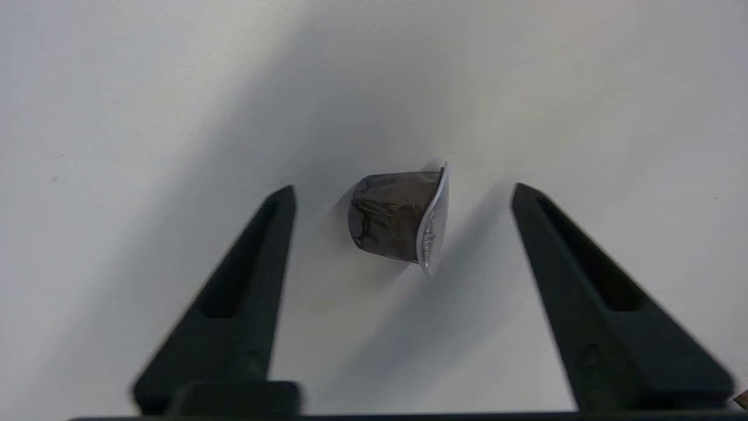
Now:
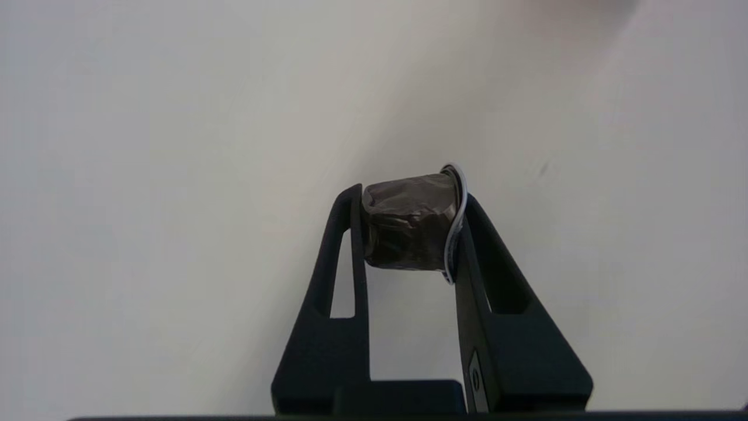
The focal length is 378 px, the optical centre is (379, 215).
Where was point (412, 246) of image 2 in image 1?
on the gripper
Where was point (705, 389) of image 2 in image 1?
out of view
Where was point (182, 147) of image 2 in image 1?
out of view
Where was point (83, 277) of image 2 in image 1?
out of view
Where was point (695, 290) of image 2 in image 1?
out of view
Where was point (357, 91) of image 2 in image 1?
out of view
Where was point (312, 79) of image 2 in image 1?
out of view
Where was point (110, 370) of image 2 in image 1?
out of view
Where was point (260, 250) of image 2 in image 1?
out of view
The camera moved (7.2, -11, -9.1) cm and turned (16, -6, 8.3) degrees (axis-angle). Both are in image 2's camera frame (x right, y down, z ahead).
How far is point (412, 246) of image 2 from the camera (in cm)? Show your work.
Match in image 1: it moves with the camera, so can't triangulate
Estimated depth ≈ 10.9 cm
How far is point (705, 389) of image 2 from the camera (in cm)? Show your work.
Match in image 1: out of view, so can't triangulate
Estimated depth ≈ 22.2 cm
